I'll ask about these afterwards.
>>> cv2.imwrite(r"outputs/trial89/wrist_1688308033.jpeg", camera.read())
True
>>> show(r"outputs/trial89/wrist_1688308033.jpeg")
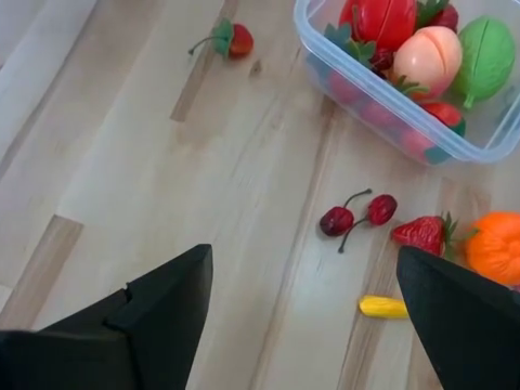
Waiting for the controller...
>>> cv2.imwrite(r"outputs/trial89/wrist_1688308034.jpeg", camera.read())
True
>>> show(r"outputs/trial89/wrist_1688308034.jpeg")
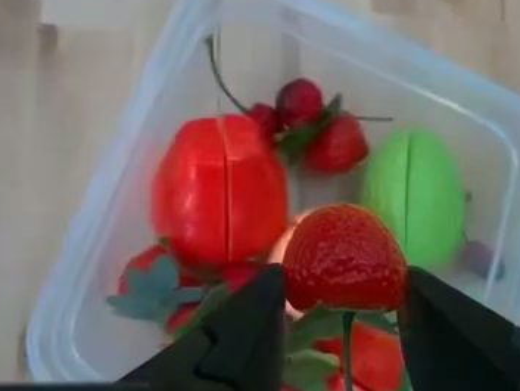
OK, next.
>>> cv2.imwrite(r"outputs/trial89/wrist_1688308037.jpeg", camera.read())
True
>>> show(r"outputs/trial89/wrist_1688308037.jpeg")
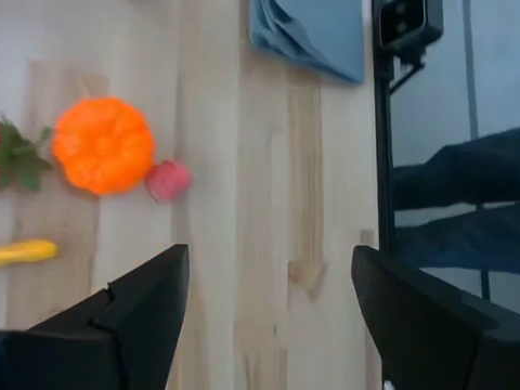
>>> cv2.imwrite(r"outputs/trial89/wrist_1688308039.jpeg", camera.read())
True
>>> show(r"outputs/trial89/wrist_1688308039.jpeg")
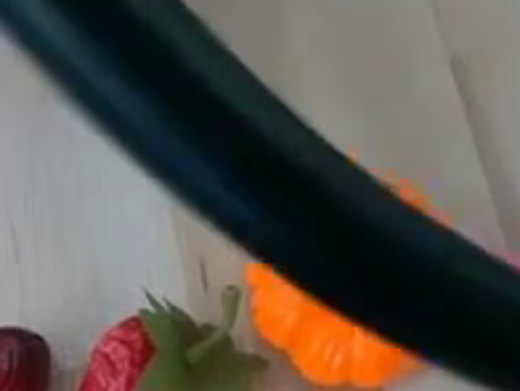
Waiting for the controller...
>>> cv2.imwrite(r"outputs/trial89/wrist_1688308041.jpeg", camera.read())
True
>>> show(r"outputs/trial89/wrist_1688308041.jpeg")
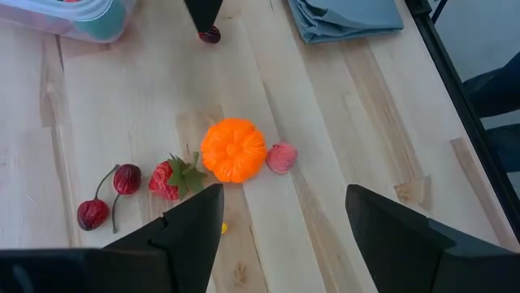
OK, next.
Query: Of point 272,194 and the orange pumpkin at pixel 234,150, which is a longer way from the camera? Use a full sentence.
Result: Looking at point 272,194 and the orange pumpkin at pixel 234,150, the one further back is point 272,194.
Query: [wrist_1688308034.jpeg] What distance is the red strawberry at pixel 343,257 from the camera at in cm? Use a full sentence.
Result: The scene depth at the red strawberry at pixel 343,257 is 9.4 cm.
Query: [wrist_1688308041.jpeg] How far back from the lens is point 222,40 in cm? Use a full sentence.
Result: From the lens, point 222,40 is about 26.2 cm away.
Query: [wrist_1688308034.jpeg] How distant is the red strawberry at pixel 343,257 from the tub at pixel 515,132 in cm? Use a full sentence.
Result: Measured point to point, the tub at pixel 515,132 and the red strawberry at pixel 343,257 are 15.3 cm apart.
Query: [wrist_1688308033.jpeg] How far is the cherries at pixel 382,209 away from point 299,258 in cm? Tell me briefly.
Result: Straight-line distance, the cherries at pixel 382,209 to point 299,258: 6.9 cm.
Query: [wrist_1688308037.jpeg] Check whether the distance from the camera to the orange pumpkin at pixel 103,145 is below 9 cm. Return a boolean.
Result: False
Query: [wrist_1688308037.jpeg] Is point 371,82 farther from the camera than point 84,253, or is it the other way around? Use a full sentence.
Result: Between point 371,82 and point 84,253, the one lying at greater depth is point 371,82.
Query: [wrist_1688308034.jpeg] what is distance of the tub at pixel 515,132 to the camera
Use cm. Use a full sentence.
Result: In camera coordinates, the tub at pixel 515,132 has a depth of 20.5 cm.
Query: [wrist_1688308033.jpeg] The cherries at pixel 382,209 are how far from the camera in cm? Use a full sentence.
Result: The cherries at pixel 382,209 sit 24.9 cm from the camera.
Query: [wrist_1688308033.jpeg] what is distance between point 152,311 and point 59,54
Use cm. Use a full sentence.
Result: Point 152,311 and point 59,54 sit about 28.5 cm from each other.
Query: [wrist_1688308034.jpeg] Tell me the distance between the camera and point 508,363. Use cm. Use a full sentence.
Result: In camera coordinates, point 508,363 has a depth of 6.0 cm.
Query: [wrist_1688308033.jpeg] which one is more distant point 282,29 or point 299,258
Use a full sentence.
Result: Out of point 282,29 and point 299,258, the one further from the camera is point 282,29.
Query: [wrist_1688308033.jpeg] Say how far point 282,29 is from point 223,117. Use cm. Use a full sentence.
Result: A string stretched from point 282,29 to point 223,117 would measure 9.9 cm.
